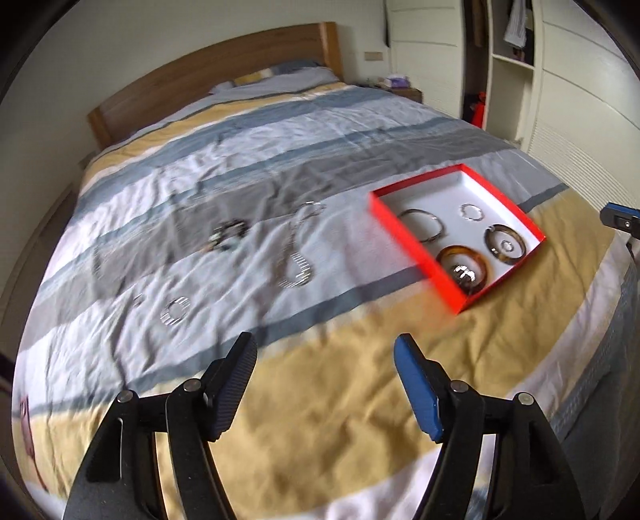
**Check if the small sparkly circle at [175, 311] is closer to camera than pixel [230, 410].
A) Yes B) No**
B)

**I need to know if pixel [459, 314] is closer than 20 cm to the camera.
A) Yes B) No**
B)

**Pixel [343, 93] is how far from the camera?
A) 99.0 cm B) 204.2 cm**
A)

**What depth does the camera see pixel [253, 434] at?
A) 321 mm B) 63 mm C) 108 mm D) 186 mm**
D)

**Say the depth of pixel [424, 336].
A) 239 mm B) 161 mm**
A)

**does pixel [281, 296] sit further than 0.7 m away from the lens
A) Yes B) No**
B)

